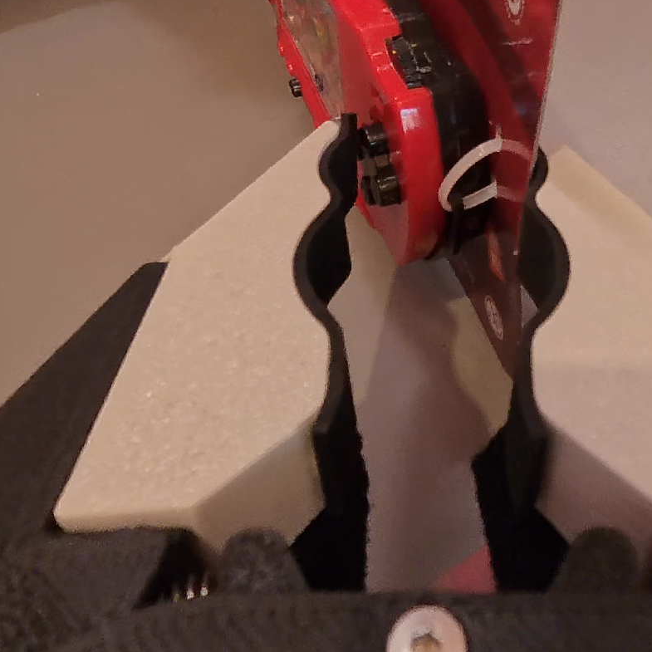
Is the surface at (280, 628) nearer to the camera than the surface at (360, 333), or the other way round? the surface at (280, 628)
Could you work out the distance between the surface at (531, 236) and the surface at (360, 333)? 110 millimeters
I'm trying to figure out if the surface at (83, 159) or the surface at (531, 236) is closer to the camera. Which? the surface at (531, 236)
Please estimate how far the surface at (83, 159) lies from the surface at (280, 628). 280 millimeters
